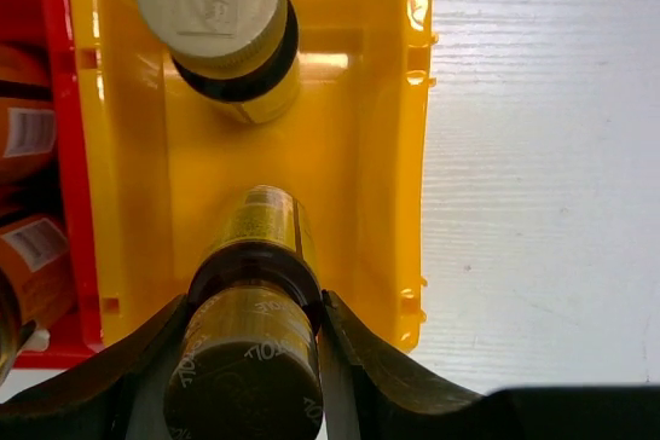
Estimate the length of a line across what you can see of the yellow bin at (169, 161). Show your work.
Physical span ≈ 11.7 cm
Opposite edges: (87, 148), (422, 148)
Span in the image = 422 − 87 = 335 px
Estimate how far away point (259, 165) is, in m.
0.242
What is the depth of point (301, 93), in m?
0.233
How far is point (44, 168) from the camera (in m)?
0.205
